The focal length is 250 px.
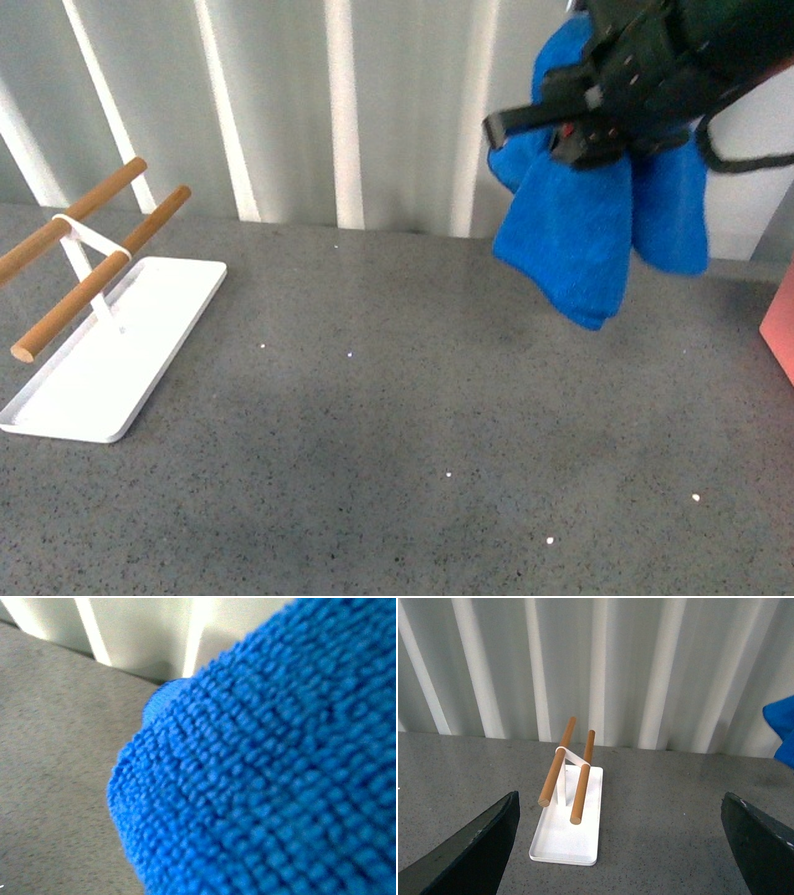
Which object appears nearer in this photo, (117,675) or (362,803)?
(362,803)

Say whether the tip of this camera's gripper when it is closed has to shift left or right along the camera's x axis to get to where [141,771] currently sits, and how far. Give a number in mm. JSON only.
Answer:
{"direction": "left", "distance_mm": 24}

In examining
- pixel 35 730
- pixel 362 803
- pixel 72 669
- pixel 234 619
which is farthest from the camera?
pixel 72 669

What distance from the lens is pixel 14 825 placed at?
29.8 centimetres

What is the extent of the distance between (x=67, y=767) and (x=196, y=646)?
0.766 ft

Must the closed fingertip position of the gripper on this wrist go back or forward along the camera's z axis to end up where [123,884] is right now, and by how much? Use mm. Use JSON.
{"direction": "forward", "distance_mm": 190}

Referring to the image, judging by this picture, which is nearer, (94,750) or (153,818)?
(153,818)

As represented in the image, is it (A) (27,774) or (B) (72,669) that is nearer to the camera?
(A) (27,774)

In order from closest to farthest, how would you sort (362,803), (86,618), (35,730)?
(362,803)
(86,618)
(35,730)

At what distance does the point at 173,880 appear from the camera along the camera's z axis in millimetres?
54

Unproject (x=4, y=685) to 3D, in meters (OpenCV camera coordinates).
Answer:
(-0.291, -0.095, 0.366)

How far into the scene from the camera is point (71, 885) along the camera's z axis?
283 millimetres

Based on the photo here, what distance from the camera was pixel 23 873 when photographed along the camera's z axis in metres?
0.281

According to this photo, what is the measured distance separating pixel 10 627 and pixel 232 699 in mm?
500

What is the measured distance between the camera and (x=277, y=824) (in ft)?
0.166

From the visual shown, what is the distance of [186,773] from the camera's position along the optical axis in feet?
0.204

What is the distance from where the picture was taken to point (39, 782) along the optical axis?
32.2 centimetres

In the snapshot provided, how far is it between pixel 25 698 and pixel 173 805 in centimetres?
40.4

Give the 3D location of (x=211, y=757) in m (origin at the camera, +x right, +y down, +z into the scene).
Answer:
(0.003, 0.002, 0.060)

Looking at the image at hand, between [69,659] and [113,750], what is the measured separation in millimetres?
181

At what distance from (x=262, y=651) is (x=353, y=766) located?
0.033 metres

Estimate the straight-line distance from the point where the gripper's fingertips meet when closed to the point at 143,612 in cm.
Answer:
28.1

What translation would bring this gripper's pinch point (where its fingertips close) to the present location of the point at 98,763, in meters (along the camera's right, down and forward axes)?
(-0.147, -0.003, 0.243)

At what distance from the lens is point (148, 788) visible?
6.6cm

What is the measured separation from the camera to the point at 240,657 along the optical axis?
0.063 m

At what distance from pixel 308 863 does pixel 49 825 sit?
1.109ft

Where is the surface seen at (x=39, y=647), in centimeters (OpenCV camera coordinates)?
(-26.1, -16.9, 40.1)
